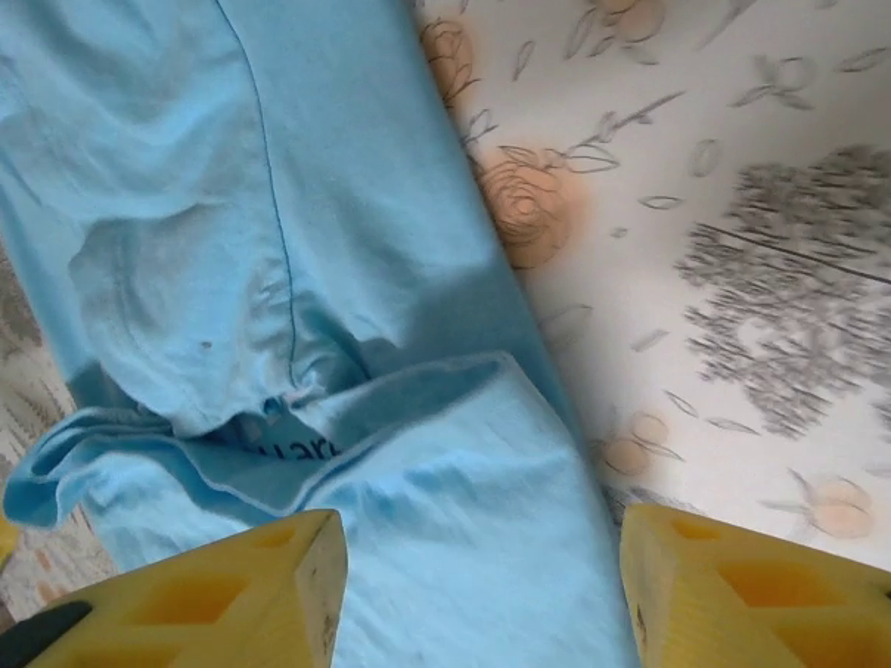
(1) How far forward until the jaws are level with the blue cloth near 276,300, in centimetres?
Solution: The fingertips would draw even with the blue cloth near 276,300 after a forward move of 9.6 cm.
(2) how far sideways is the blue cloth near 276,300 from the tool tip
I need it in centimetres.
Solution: The lateral shift required before the jaws line up with the blue cloth near 276,300 is 6.3 cm left.
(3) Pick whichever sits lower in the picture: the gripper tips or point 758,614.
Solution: In the picture, point 758,614 appears lower than the gripper tips.
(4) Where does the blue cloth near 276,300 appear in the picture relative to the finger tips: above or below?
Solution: The blue cloth near 276,300 appears above the finger tips in the picture.
